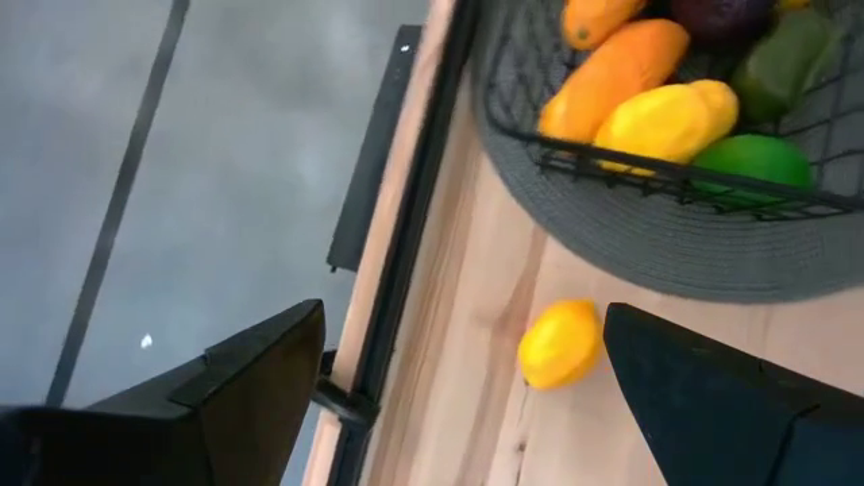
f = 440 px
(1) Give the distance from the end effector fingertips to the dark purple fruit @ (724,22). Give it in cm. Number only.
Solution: 29.0
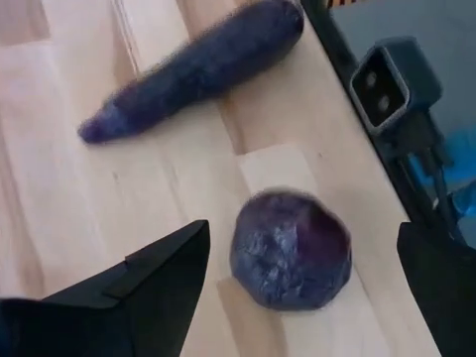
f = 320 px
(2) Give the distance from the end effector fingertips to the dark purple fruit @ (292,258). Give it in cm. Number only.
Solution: 3.8
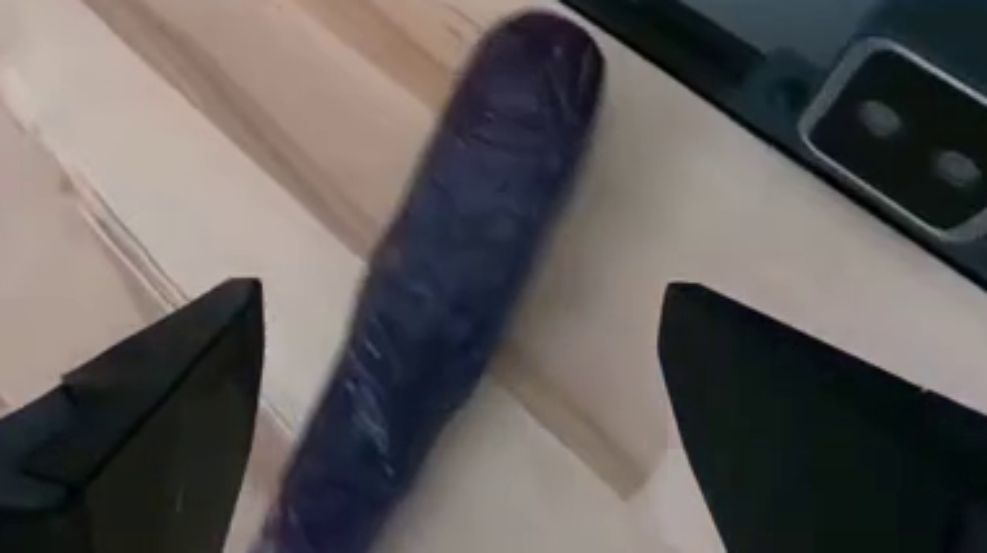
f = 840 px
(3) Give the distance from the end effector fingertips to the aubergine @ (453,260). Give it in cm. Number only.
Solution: 7.1
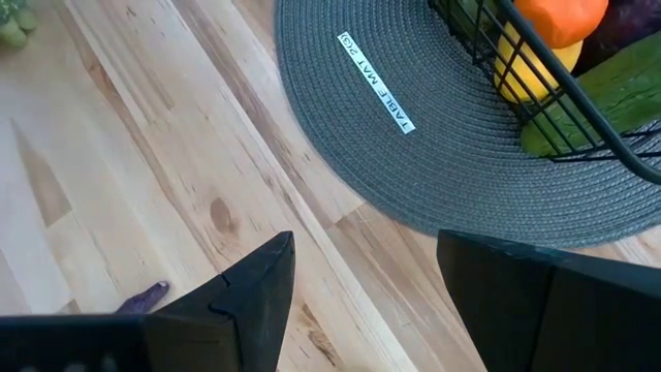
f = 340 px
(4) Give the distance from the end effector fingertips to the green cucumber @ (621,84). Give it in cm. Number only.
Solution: 17.6
